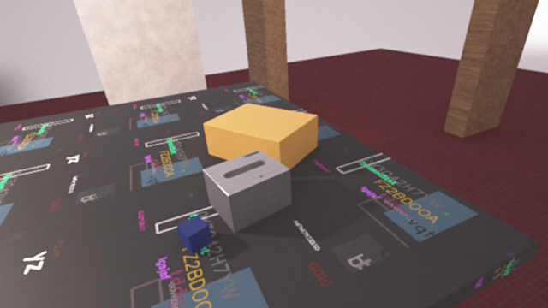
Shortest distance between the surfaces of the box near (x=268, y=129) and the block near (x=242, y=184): 0.027 m
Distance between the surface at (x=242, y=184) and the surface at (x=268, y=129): 0.171 m
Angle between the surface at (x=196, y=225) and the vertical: 90°
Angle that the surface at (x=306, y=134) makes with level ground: 90°
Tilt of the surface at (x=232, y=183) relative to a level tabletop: 0°
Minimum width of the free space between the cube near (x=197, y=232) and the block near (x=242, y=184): 0.032 m
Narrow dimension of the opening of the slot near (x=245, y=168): 0.017 m
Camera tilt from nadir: 62°
